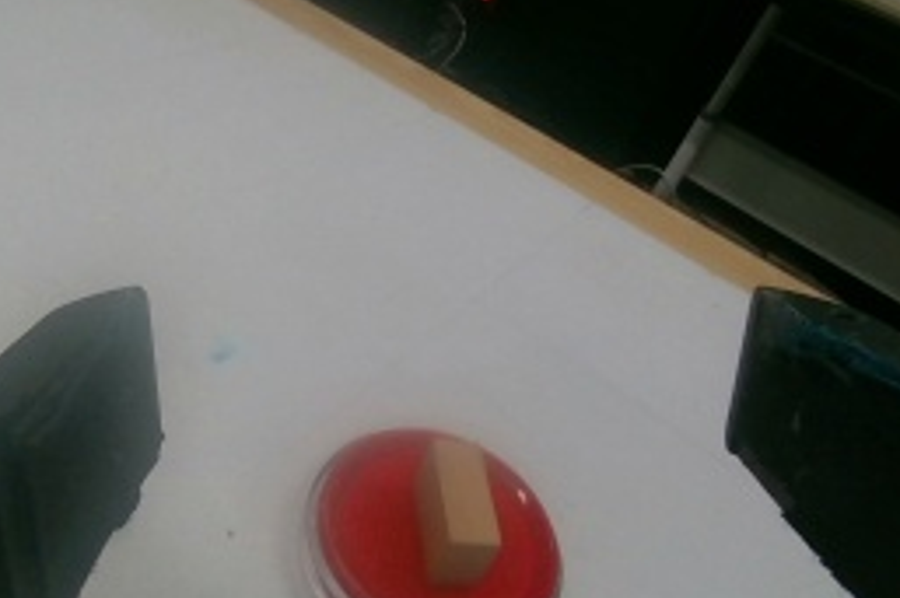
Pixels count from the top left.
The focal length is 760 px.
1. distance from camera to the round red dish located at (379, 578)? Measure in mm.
209 mm
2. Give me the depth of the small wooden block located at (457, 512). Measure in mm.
205 mm
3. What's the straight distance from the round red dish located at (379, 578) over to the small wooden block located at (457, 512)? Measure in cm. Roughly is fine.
3 cm
